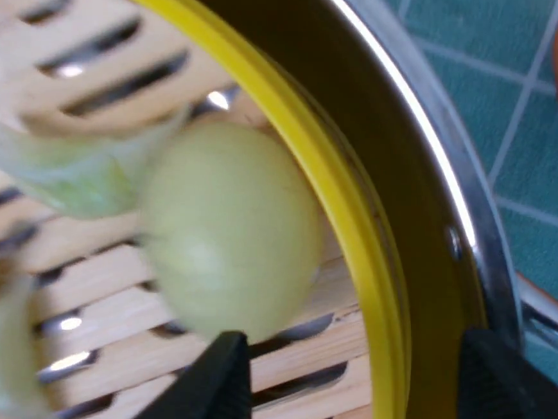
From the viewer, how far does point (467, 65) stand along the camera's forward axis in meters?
0.185

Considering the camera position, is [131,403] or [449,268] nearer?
[449,268]

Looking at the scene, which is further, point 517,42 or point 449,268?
point 517,42

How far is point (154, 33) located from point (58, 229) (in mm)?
65

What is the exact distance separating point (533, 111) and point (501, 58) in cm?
2.0

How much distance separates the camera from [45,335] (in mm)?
188

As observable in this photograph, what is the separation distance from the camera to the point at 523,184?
0.601 feet

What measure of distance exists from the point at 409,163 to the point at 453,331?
0.041 m

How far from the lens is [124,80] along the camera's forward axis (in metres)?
0.172

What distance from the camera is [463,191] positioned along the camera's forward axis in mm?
119

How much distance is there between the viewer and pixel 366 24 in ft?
0.388

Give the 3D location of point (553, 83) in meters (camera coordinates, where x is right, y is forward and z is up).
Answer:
(0.086, 0.179, 0.040)

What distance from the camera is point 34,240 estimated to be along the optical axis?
0.607ft

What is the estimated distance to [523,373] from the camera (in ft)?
0.300

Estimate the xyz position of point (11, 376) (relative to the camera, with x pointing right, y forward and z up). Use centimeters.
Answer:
(-8.0, 18.3, -5.0)

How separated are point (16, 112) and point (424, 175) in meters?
0.124

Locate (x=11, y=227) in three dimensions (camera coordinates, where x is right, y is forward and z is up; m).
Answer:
(-0.081, 0.186, -0.006)

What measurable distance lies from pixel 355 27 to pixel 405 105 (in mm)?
19

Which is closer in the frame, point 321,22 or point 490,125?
point 321,22

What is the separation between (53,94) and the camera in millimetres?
177

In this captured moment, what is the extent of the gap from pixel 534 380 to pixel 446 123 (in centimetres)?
5.3
